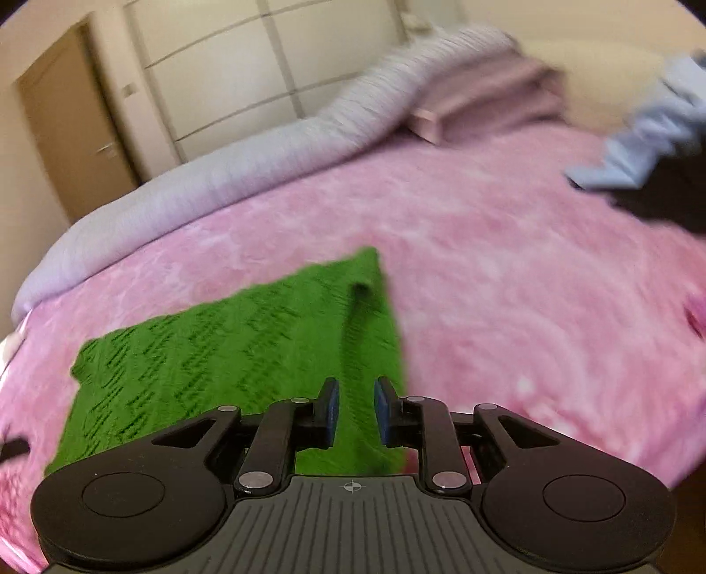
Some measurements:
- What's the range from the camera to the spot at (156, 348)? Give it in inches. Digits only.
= 12.1
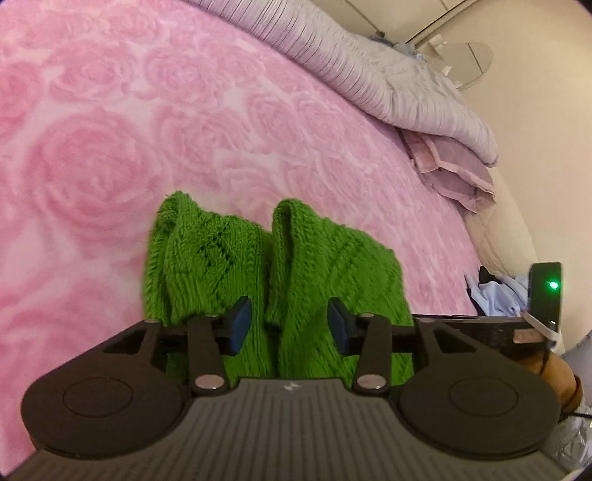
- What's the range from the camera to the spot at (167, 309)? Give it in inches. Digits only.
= 5.3
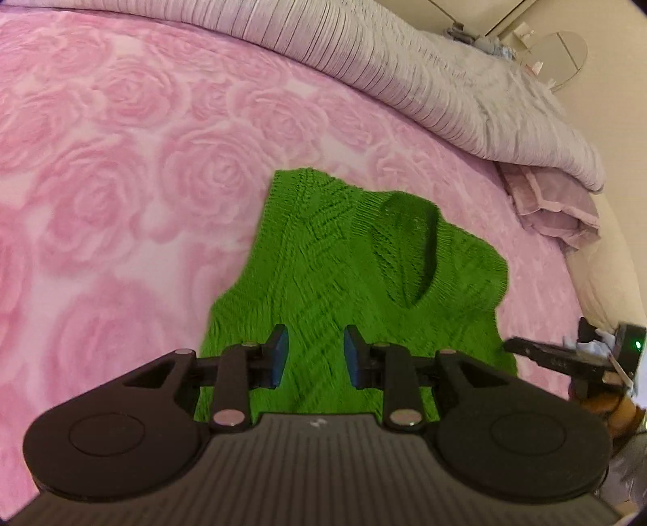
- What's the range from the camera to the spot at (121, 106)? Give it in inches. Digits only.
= 9.0
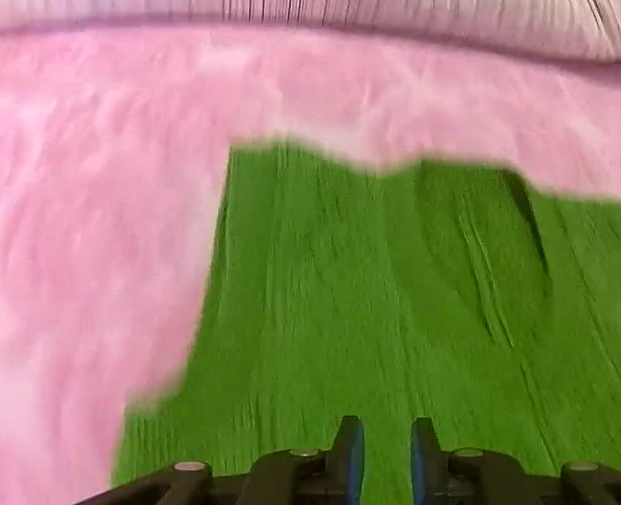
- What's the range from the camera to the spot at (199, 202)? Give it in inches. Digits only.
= 12.7
